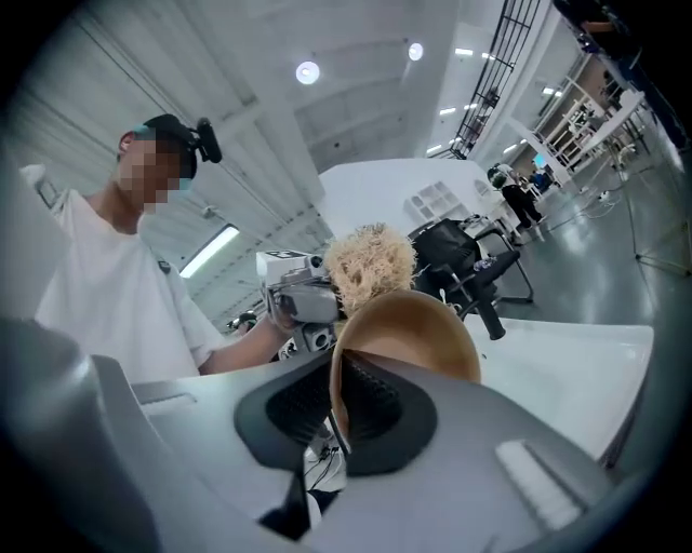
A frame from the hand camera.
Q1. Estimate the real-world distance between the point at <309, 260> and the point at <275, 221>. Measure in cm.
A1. about 283.4 cm

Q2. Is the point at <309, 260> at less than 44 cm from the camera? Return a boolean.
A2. true

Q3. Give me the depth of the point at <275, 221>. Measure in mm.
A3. about 2682 mm

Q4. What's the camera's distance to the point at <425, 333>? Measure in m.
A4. about 0.131 m

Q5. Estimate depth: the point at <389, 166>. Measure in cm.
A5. about 331.1 cm

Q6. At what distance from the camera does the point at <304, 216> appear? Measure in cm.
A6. about 287.2 cm

